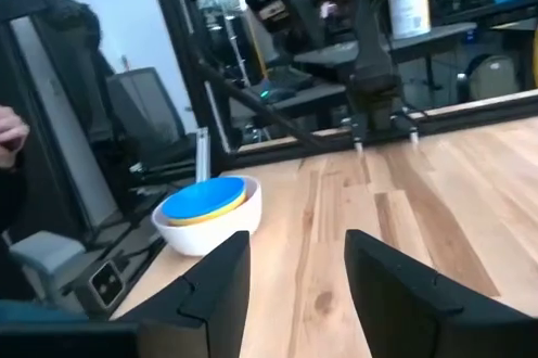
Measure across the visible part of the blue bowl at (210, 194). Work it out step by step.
True span ≈ 12.3 cm
Edges: (162, 212), (244, 184)
Span in pixels = sqrt((244 - 162)^2 + (212 - 184)^2) = 87 px
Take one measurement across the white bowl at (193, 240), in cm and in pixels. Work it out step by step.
True span ≈ 14.8 cm
Edges: (161, 236), (262, 201)
Span in pixels = sqrt((262 - 161)^2 + (236 - 201)^2) = 107 px
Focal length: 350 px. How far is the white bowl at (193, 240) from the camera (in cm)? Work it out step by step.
Depth = focal length * true span / span in pixels = 350 * 14.8 / 107 = 48.4 cm
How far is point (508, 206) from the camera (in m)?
0.417
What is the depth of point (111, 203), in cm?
289.3
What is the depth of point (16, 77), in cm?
229.8
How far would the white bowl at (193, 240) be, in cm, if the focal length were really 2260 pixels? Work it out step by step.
Depth = focal length * true span / span in pixels = 2260 * 14.8 / 107 = 312.6 cm
